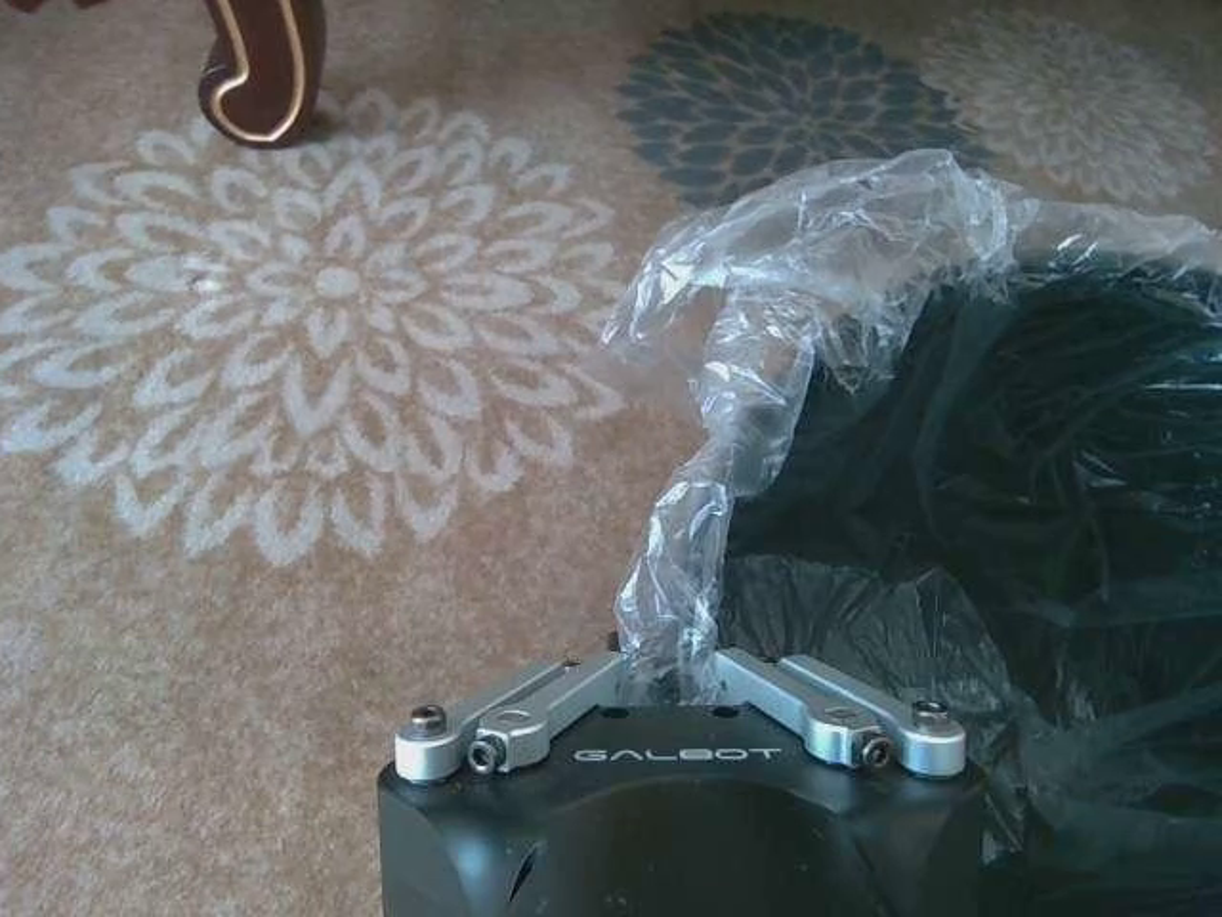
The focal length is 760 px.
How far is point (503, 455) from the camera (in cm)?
49.9
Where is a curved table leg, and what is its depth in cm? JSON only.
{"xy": [260, 67], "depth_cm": 54.7}
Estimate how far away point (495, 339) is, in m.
0.54
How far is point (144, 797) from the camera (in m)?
0.37
